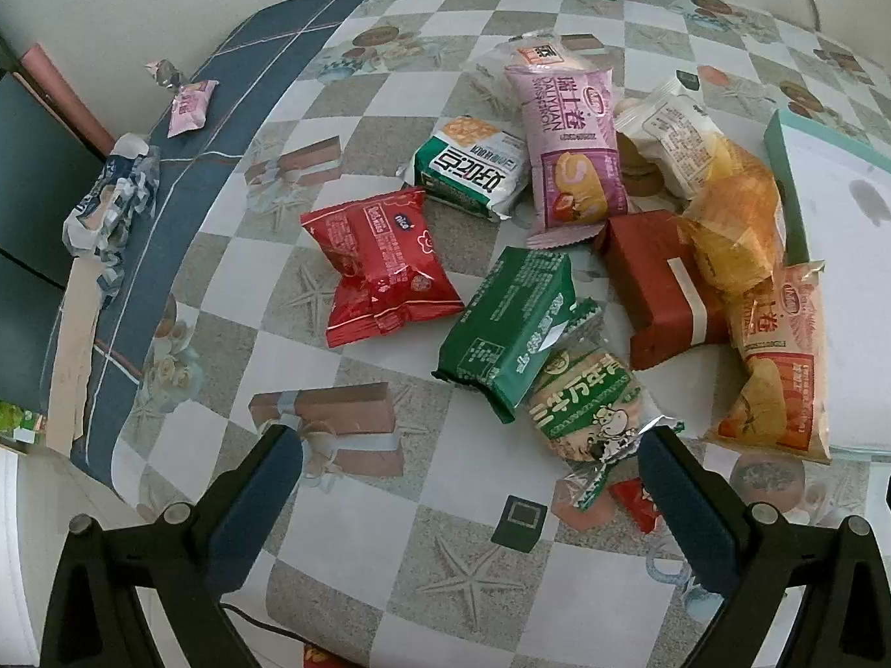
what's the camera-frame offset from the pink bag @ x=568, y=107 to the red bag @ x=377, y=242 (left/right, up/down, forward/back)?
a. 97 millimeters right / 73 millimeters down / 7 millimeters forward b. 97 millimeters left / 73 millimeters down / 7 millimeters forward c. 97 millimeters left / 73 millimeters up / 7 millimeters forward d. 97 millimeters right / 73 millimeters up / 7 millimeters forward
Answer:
b. 97 millimeters left / 73 millimeters down / 7 millimeters forward
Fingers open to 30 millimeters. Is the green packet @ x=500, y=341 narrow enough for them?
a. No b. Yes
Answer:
a. No
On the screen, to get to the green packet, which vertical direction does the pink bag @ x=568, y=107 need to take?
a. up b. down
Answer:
b. down
